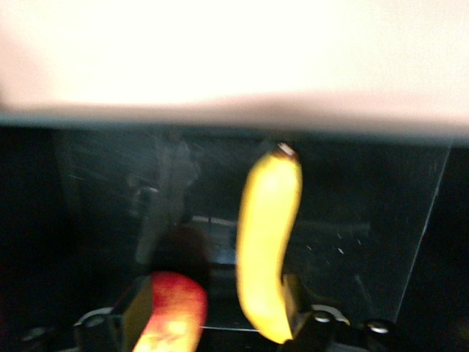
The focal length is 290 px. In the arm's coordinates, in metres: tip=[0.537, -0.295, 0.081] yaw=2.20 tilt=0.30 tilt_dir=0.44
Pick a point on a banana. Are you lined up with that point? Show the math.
Banana: pixel (267, 242)
Going straight down, the gripper lands at: (229, 217)
Error right in the picture: about 0.030 m
Error up in the picture: about 0.000 m
Picture right, in the arm's axes = (cos(yaw), sin(yaw)) = (cos(2.20), sin(2.20)) = (-0.589, 0.808)
Picture up, in the arm's axes = (-sin(yaw), cos(yaw)) = (-0.808, -0.589)
Move = error right * picture right + error up * picture up = 0.030 * (-0.589, 0.808) + 0.000 * (-0.808, -0.589) = (-0.018, 0.024) m
New position = tip + move = (0.537, -0.295) + (-0.018, 0.024) = (0.519, -0.271) m
Length of the move = sqrt((-0.018)^2 + 0.024^2) = 0.030 m
Lined up (within 0.02 m)? 0.030 >= 0.02, so no
